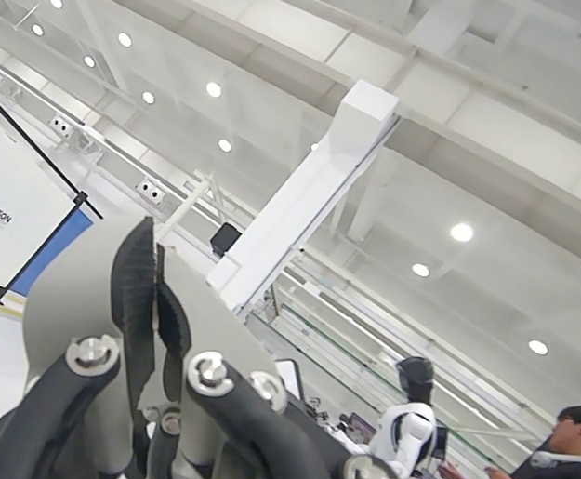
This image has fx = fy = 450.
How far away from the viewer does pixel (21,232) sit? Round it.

3.0 m.

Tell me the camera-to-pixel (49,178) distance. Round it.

3.0 m.

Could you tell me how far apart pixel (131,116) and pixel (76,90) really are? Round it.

1.0 m.

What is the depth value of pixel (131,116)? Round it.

6.5 m.

